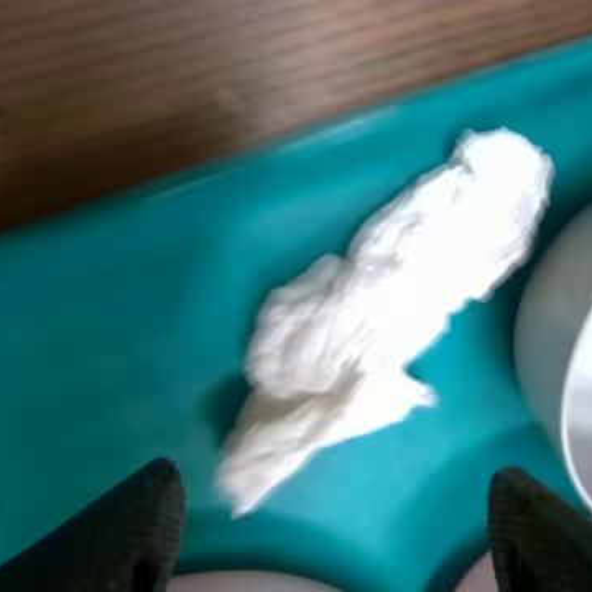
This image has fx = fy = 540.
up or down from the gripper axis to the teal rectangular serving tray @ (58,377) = down
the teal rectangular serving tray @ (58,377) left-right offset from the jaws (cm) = left: 8.5
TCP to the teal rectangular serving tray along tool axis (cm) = 6.3
